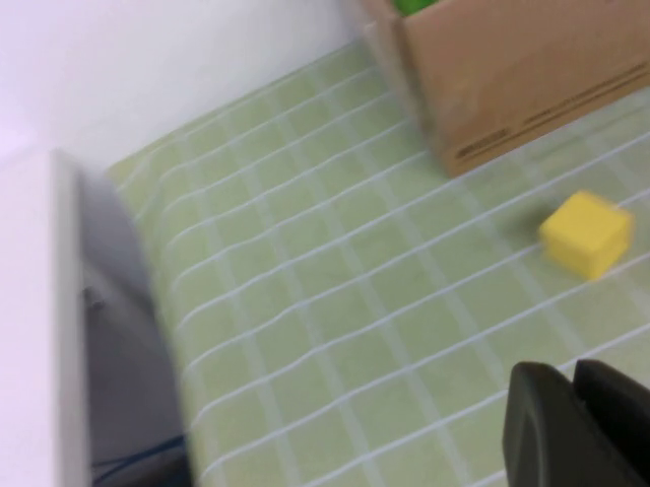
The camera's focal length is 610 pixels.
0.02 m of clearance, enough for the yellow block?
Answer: no
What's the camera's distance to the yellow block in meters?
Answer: 0.372
